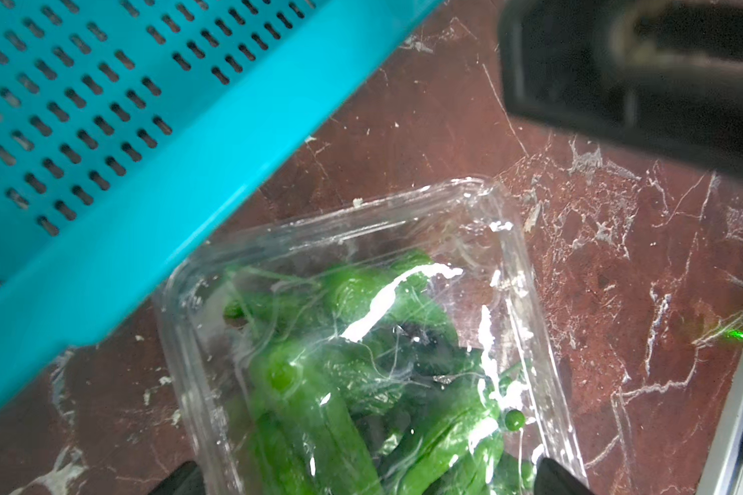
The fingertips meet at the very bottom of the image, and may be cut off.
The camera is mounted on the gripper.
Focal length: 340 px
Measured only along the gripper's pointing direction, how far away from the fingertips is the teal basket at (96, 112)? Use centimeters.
10.5

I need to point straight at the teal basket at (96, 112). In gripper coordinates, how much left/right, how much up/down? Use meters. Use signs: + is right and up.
(-0.122, 0.084)

